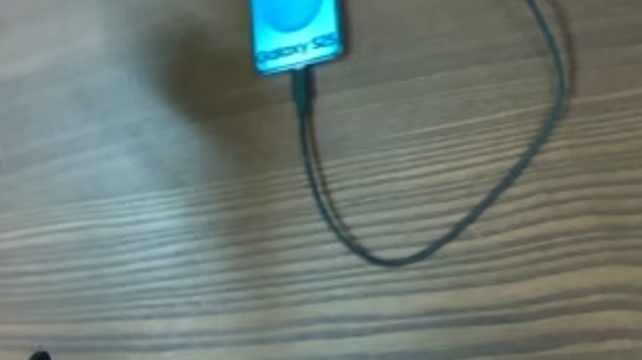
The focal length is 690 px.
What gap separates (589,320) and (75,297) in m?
0.379

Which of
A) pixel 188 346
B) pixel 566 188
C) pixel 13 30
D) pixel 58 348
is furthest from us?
pixel 13 30

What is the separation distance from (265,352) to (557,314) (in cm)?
19.6

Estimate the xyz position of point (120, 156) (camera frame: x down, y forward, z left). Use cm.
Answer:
(-1.9, 55.5, 15.3)

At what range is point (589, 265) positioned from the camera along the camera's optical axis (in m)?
0.395

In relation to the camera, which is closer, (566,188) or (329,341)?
(566,188)

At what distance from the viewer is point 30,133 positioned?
598 mm

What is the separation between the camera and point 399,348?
43.8cm

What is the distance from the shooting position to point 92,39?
58.5 centimetres

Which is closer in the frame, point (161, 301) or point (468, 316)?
point (468, 316)

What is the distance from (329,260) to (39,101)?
0.299m

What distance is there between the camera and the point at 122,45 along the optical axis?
571 mm

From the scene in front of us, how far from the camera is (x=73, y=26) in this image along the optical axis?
0.597 metres

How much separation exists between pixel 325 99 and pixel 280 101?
3.5 cm

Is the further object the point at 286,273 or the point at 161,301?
the point at 161,301

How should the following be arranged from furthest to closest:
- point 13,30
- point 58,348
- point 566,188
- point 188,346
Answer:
point 13,30
point 58,348
point 188,346
point 566,188

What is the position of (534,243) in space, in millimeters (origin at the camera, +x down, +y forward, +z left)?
(39, 410, -130)

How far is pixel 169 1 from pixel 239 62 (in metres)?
0.089

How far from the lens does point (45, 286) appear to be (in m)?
0.568

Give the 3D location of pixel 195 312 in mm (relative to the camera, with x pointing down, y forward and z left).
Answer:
(93, 507, 87)

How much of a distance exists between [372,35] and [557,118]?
141mm

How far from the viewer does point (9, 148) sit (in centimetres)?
60.7

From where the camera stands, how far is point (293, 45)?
0.491m
